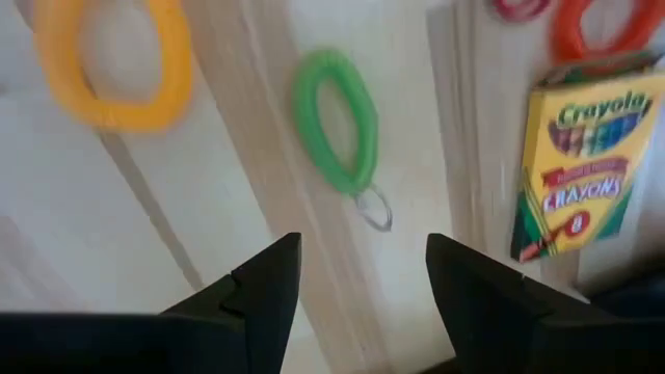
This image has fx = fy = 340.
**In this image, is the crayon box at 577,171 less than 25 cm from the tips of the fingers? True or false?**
True

